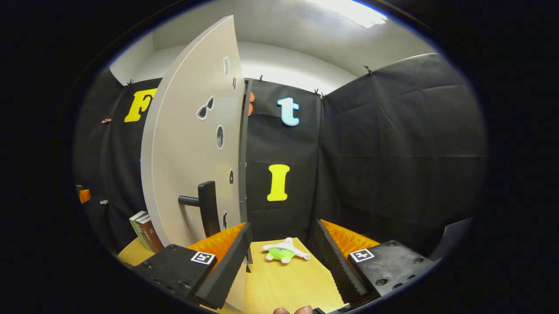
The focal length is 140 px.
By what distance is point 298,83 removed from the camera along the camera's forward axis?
1117 millimetres

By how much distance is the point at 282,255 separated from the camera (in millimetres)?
539

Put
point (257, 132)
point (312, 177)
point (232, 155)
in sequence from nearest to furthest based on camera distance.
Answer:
point (232, 155) → point (257, 132) → point (312, 177)

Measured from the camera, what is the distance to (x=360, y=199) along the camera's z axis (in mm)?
722

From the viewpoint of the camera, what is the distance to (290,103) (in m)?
1.041

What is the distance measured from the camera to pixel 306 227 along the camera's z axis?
1115mm

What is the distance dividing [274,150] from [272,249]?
0.719 metres

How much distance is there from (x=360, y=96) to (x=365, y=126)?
9.82 inches

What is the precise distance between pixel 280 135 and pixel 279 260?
0.920m

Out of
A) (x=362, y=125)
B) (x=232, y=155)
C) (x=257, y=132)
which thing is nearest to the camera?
(x=232, y=155)

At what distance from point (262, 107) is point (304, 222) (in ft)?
3.675

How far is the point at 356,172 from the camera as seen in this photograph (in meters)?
0.781

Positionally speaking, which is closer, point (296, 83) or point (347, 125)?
point (347, 125)

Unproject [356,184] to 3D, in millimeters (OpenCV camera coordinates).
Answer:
(475, 172, 775)

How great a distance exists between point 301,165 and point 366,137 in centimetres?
54.8

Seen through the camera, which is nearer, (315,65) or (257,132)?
(257,132)

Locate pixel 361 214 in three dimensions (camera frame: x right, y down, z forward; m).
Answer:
(0.496, 0.372, 0.690)

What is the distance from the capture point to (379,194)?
0.599m

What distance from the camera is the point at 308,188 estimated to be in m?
1.119

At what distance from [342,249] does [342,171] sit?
0.909 m

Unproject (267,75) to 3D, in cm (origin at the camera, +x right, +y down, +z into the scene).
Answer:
(-11.0, -81.1, 97.1)

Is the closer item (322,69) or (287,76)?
(287,76)

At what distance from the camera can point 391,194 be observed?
52.5 cm
